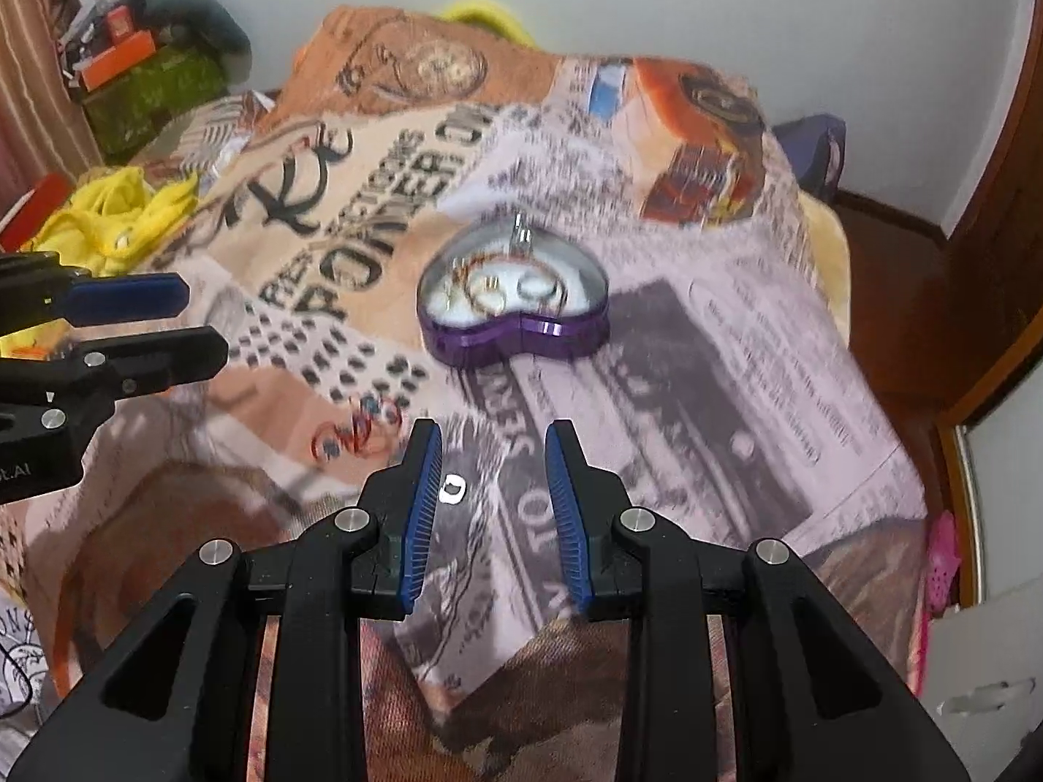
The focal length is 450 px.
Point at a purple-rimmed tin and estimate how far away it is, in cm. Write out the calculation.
Pixel: (463, 337)
Edges: (417, 298), (607, 281)
Apparent span = √((607 - 417)² + (298 - 281)²) = 191 px
Real span ≈ 9.9 cm
Distance from the camera = focal length × real span / apparent span = 450 × 9.9 / 191 = 23.3 cm
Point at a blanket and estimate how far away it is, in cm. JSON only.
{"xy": [726, 400], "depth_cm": 20.4}
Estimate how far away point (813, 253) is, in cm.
37.3
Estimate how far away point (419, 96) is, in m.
0.531
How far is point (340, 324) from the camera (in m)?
0.254
